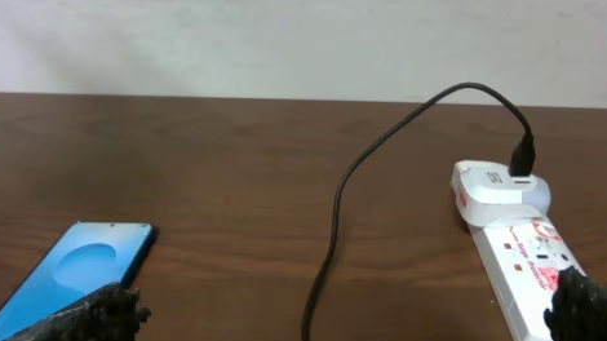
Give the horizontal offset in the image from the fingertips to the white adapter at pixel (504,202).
13.3 cm to the right
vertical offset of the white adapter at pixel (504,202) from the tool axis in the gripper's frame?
8.9 cm down
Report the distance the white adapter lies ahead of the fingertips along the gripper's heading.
approx. 21.4 cm
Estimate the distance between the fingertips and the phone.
approx. 29.5 cm
